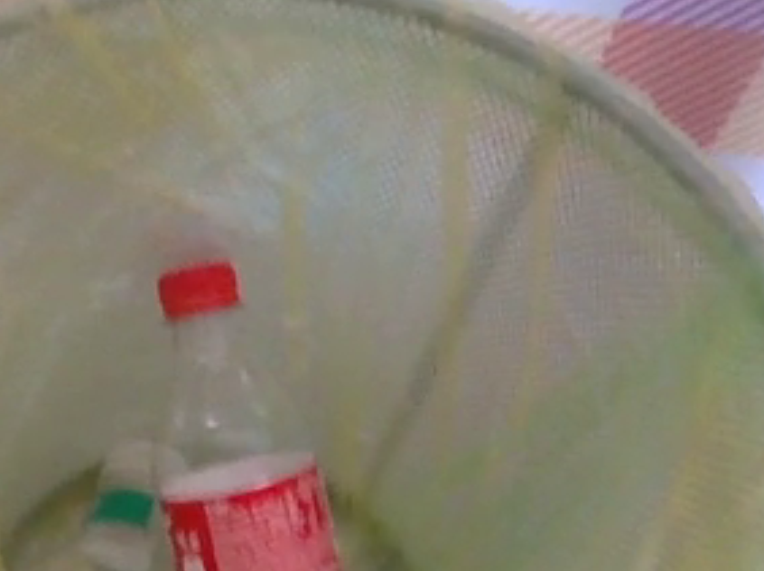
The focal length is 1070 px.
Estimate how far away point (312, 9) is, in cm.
33.2
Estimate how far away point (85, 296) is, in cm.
39.5
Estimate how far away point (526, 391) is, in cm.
37.7
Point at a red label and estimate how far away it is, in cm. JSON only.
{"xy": [256, 550], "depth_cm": 37.6}
